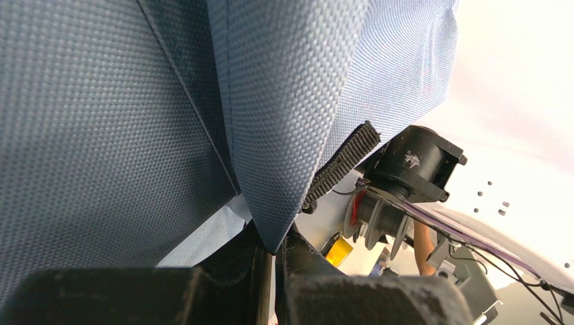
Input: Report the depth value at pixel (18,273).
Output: 0.076m.
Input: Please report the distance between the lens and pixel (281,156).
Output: 0.080m.
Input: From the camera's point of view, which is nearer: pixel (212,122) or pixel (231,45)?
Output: Pixel (231,45).
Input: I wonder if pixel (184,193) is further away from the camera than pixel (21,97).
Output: Yes.
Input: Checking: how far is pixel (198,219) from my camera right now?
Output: 0.119m.
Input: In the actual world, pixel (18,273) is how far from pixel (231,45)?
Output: 0.081m.
